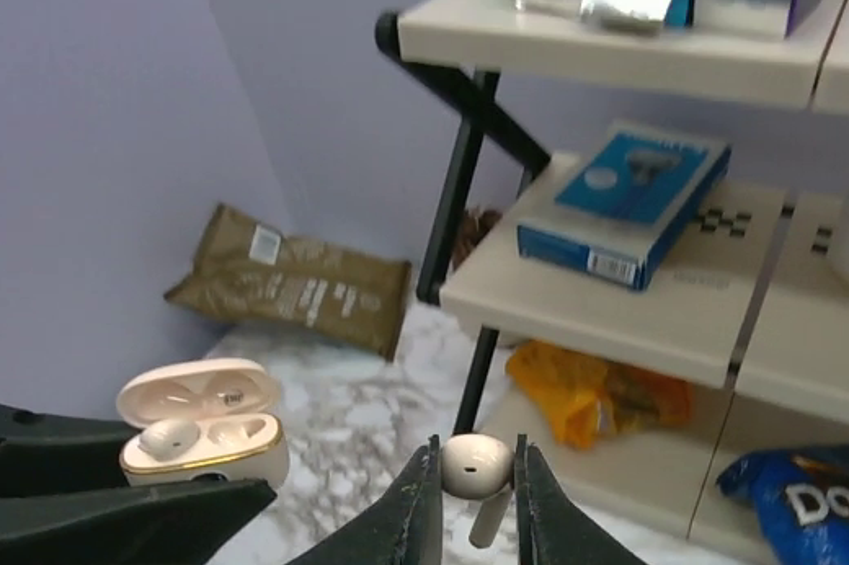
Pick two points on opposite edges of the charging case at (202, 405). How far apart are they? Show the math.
Real span ≈ 4.1 cm
Edges: (202, 361), (202, 477)
Apparent span = 477 − 361 = 116 px
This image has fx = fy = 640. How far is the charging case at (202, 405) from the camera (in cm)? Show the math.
Depth = focal length × real span ÷ apparent span = 640 × 4.1 ÷ 116 = 22.6 cm
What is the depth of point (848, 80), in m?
0.285
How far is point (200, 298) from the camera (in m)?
0.762
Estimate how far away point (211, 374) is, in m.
0.230
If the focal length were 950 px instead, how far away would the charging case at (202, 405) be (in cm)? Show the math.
Depth = focal length × real span ÷ apparent span = 950 × 4.1 ÷ 116 = 33.6 cm
